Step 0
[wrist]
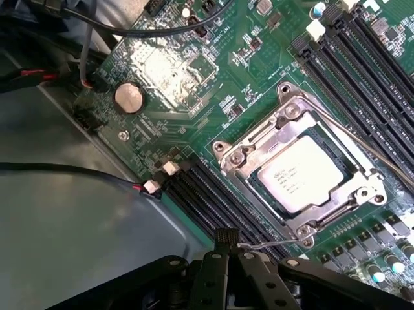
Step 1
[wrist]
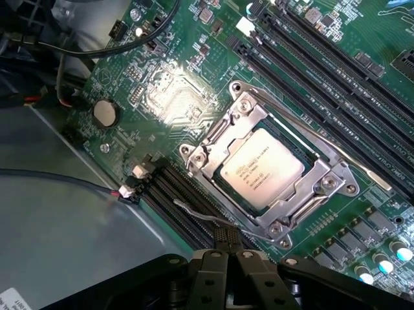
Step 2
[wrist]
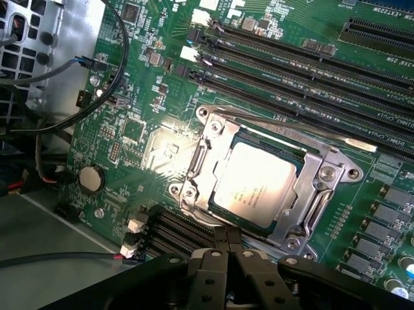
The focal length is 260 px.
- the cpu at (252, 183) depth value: 15 cm
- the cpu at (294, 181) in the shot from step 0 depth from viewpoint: 16 cm
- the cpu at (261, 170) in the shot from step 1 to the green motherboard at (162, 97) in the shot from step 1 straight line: 9 cm
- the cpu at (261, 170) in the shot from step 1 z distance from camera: 16 cm
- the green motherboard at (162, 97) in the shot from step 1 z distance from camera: 18 cm
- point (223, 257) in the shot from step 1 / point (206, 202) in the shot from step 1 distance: 8 cm
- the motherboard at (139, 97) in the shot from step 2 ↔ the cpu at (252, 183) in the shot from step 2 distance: 10 cm
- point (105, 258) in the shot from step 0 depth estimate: 13 cm
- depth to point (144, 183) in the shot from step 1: 18 cm
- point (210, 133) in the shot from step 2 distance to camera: 16 cm
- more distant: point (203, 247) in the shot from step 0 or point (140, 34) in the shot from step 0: point (203, 247) in the shot from step 0
